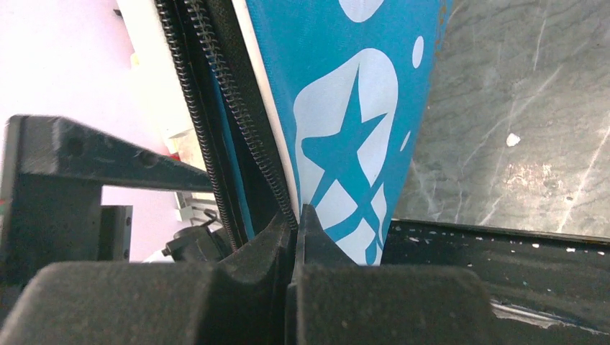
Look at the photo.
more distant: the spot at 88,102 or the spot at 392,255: The spot at 88,102
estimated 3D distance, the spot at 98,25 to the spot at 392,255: 29.9 inches
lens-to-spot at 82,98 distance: 25.4 inches
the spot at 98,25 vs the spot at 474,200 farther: The spot at 98,25
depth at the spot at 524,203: 9.3 inches
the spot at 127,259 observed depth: 7.6 inches
